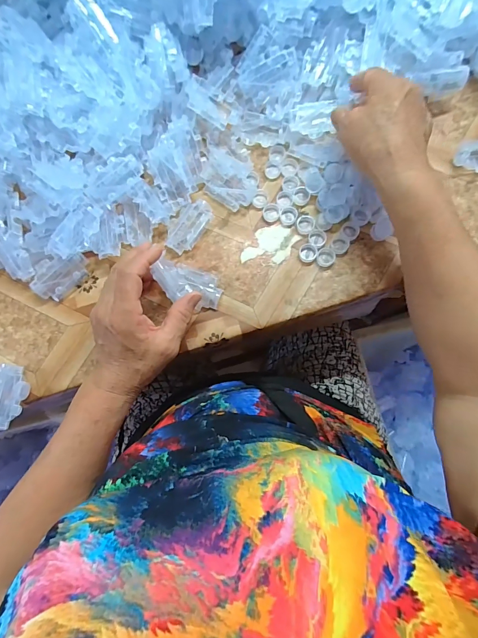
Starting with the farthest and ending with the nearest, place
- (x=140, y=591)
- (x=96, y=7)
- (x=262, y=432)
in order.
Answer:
(x=96, y=7) → (x=262, y=432) → (x=140, y=591)

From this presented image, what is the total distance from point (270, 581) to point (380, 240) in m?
0.35

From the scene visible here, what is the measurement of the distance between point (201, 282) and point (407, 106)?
0.25 meters

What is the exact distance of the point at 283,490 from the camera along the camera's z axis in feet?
0.67

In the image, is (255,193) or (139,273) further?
(255,193)

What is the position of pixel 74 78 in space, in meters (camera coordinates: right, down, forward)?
(-0.186, -0.269, 0.374)

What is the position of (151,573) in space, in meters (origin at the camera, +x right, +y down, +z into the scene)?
(-0.049, 0.142, 0.174)

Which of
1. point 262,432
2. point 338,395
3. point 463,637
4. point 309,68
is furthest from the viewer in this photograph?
point 338,395

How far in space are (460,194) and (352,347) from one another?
260 mm

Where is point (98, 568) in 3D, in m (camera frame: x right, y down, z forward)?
(-0.081, 0.143, 0.178)

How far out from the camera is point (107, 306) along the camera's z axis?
0.30m

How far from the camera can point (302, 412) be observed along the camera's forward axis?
36.3cm

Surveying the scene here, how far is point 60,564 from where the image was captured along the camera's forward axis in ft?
0.61

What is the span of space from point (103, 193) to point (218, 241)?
14.2 centimetres

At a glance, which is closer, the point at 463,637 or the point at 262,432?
the point at 463,637

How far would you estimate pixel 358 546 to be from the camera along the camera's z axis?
0.18 metres

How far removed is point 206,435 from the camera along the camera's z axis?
300mm

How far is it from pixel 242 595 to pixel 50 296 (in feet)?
1.18

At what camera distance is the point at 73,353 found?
372mm

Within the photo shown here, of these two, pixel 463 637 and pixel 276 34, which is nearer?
pixel 463 637

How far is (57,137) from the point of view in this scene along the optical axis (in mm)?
386

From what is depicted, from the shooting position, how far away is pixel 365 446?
35.7 cm

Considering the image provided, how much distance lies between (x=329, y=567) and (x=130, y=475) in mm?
172
